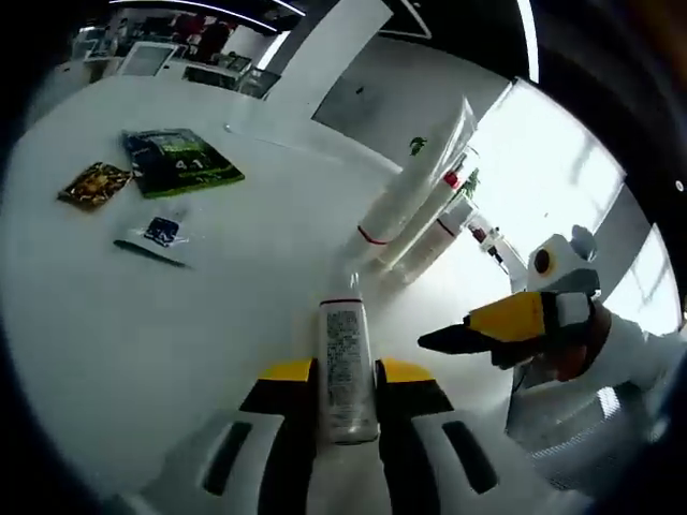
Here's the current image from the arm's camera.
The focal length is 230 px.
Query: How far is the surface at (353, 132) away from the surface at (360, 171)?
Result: Somewhere around 267 centimetres.
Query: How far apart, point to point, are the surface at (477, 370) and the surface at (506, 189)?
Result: Roughly 241 centimetres in a straight line.
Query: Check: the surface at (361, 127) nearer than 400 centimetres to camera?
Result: Yep
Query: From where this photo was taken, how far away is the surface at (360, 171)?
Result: It's about 58 centimetres away.
